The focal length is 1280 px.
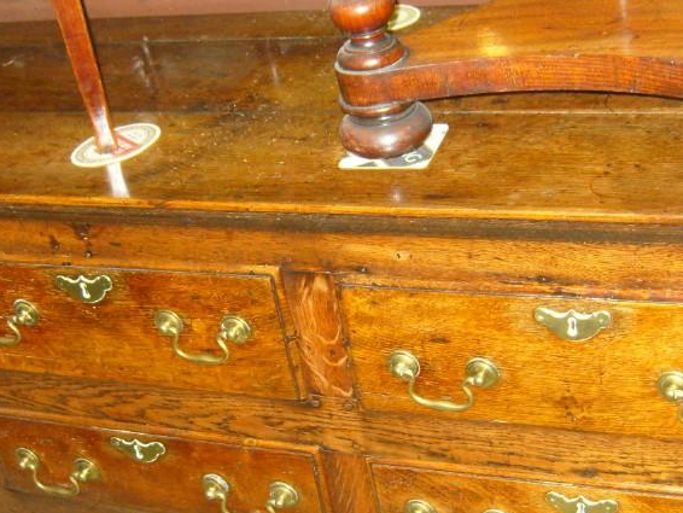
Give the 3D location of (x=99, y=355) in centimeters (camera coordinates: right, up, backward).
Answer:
(-33, -13, -172)

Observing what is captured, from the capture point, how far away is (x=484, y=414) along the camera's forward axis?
1531 millimetres

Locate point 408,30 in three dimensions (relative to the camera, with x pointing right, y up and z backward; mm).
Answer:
(93, 317, -1817)

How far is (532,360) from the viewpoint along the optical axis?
1.45m

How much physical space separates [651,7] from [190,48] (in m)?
0.76

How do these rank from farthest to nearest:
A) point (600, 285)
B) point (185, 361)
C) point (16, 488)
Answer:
1. point (16, 488)
2. point (185, 361)
3. point (600, 285)

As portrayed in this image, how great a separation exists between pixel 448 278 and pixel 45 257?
1.82 ft

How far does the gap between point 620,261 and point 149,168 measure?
23.9 inches

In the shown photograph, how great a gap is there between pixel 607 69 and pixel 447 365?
1.25 ft

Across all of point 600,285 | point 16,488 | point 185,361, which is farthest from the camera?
point 16,488

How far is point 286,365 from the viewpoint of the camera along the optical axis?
5.25ft

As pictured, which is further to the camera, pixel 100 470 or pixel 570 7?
pixel 100 470

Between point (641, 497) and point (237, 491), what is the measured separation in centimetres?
57

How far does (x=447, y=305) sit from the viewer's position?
1459 millimetres

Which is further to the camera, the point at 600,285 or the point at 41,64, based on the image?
the point at 41,64

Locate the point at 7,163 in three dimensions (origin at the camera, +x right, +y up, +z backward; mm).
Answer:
(-448, 125, -1703)

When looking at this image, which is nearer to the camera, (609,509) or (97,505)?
(609,509)

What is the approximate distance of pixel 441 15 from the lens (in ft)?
6.08

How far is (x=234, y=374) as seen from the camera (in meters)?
1.65

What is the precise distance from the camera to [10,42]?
212 centimetres

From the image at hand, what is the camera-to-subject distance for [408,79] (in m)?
1.44

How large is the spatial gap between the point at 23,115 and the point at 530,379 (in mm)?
849

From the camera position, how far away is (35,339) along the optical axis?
5.74 feet
